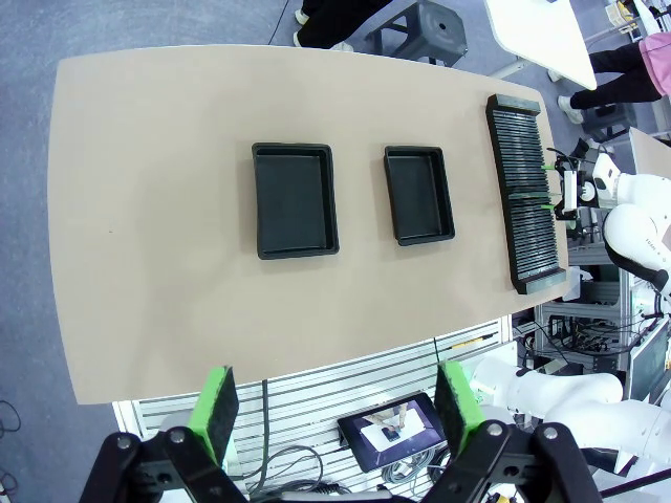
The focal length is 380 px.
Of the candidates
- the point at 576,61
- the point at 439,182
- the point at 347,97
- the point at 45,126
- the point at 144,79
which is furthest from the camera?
the point at 45,126

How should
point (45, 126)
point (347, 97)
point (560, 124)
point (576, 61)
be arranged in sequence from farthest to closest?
point (560, 124), point (45, 126), point (576, 61), point (347, 97)

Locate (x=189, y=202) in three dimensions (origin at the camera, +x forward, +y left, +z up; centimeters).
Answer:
(57.3, 23.6, 8.5)

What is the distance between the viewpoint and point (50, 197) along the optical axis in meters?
0.481

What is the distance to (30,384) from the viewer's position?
1089 mm

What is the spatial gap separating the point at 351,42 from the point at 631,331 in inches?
79.60

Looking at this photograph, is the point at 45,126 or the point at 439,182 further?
the point at 45,126

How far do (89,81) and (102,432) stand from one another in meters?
1.337

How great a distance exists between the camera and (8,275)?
106.5 cm

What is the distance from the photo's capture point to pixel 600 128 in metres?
2.365

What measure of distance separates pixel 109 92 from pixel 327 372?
70.8cm

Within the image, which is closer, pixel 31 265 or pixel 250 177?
pixel 250 177

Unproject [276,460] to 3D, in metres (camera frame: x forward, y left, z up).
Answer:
(0.762, 0.135, -0.463)

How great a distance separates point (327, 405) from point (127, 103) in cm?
73.3

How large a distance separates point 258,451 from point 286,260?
1.456ft

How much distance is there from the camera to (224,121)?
1.951 feet

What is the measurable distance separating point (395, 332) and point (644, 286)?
1650 millimetres

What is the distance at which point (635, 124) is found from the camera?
2196 mm

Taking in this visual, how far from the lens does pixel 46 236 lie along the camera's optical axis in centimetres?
113.4

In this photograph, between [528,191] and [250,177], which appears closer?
[250,177]

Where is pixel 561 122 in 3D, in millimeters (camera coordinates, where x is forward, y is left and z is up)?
(2342, -1679, 997)

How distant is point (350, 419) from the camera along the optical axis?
2.672ft

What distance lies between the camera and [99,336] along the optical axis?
1.678 feet
